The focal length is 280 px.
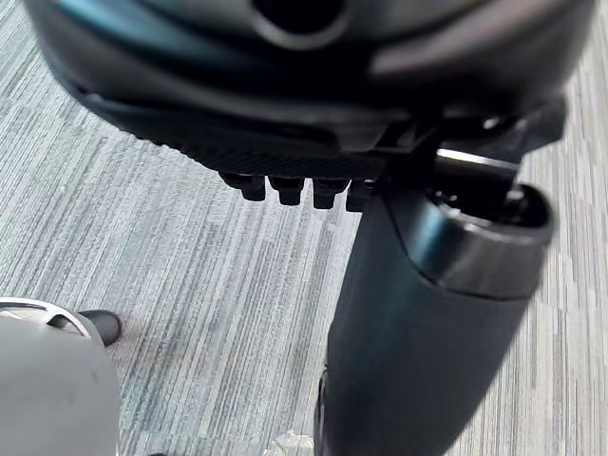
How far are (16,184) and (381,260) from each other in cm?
68.3

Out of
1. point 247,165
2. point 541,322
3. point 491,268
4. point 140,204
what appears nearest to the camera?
point 491,268

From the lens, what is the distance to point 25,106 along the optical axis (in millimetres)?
498

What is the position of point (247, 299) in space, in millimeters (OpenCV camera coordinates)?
(-135, 110, 556)

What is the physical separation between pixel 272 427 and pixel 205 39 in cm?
61.8

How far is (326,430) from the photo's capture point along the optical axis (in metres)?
0.07

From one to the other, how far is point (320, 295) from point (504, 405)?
1.903ft

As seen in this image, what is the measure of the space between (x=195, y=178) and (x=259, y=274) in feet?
0.76

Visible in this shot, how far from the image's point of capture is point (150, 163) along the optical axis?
21.51 inches

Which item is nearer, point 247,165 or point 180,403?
point 247,165

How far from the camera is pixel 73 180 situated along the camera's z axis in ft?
1.66

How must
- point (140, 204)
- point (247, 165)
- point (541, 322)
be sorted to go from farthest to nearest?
point (541, 322)
point (140, 204)
point (247, 165)

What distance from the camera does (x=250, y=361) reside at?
53.7 cm

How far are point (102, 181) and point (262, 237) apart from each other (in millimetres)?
305

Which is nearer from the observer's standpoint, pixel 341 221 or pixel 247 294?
pixel 247 294

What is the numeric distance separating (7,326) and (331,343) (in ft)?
0.56

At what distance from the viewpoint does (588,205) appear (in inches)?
40.14

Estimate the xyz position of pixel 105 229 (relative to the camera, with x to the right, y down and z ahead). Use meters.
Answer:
(-0.376, -0.025, 0.506)

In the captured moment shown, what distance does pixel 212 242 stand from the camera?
554mm

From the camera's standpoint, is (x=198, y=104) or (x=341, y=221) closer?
(x=198, y=104)

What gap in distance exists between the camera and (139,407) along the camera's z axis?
18.54 inches

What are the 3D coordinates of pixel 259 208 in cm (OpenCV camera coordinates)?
(-11.9, -7.4, 59.6)

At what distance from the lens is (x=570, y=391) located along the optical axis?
825 millimetres
